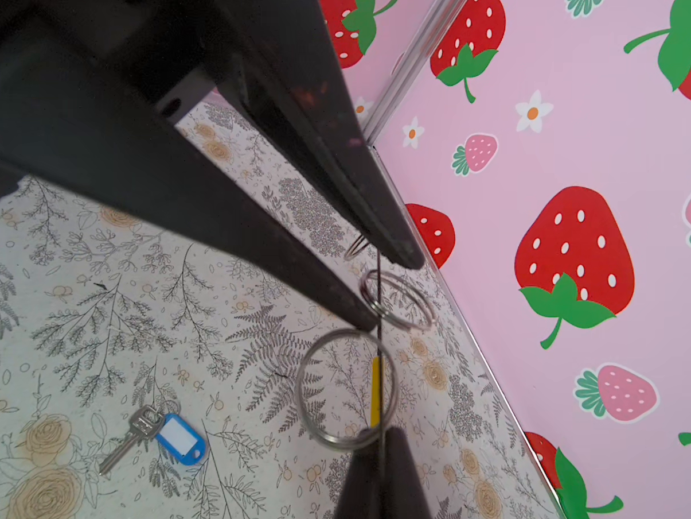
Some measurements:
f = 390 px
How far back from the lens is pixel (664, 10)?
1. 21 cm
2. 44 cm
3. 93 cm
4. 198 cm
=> 2
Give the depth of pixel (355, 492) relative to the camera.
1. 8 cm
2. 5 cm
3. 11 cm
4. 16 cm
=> 1
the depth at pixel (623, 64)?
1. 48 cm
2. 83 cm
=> 1
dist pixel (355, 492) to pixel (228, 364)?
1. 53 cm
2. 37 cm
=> 2
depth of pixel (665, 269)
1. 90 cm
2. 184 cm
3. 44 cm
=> 3
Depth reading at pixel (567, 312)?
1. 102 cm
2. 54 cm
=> 2
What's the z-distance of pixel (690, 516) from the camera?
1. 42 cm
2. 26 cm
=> 1
